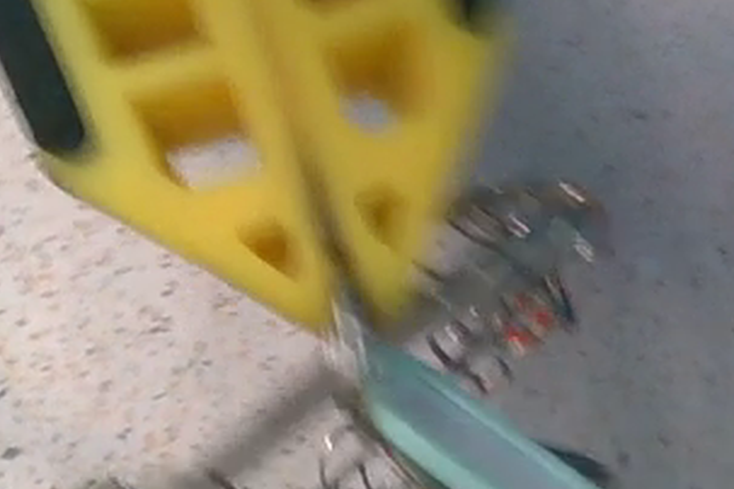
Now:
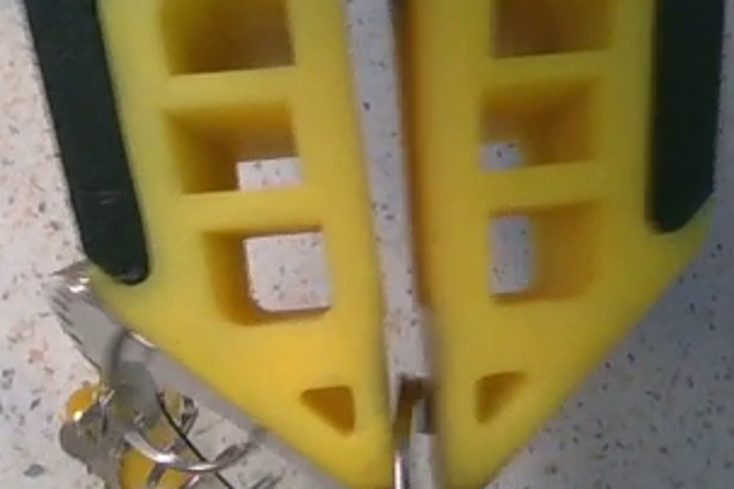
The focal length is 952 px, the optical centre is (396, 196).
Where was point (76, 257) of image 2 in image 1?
[20, 257]
